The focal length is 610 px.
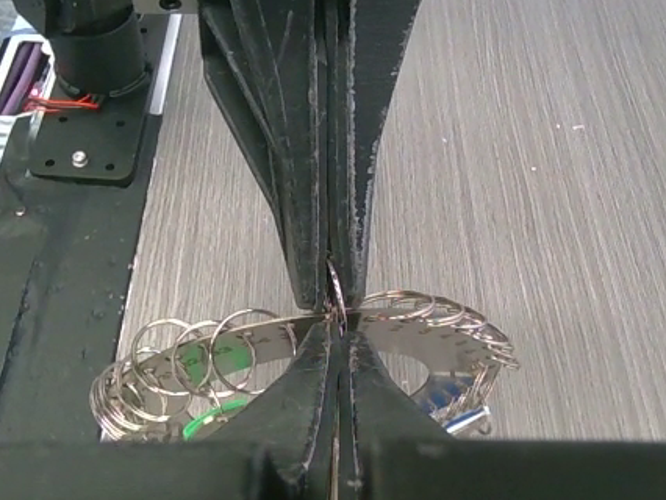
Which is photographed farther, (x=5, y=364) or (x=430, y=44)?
(x=430, y=44)

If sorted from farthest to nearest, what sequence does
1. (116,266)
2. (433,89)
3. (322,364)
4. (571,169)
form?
(433,89) > (571,169) > (116,266) > (322,364)

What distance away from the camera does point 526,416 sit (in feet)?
1.197

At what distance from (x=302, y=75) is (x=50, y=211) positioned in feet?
1.097

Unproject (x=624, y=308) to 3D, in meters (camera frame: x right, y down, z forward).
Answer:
(0.200, 0.040, 0.412)

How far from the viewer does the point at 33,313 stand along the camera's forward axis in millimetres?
370

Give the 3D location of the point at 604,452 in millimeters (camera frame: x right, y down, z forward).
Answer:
(15, 11, 33)

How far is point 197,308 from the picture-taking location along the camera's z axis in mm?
383

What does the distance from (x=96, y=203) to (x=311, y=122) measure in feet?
1.066

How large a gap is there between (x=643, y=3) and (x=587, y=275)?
0.338m

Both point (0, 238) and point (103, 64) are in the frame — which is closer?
point (0, 238)

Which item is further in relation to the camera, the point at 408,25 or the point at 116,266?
the point at 116,266

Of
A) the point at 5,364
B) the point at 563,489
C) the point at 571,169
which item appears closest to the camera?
the point at 563,489

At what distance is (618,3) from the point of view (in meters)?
0.593

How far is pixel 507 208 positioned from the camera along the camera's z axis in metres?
0.447

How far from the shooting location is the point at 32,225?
1.317ft

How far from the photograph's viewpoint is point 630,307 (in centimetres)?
41.3

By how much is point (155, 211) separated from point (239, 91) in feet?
0.875

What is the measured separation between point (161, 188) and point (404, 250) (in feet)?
0.567

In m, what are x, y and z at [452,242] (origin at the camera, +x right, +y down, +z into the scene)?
(0.084, -0.005, 0.426)

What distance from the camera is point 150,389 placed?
6.94 inches

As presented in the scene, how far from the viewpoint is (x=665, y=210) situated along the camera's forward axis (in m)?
0.461

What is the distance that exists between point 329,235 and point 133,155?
12.75 inches
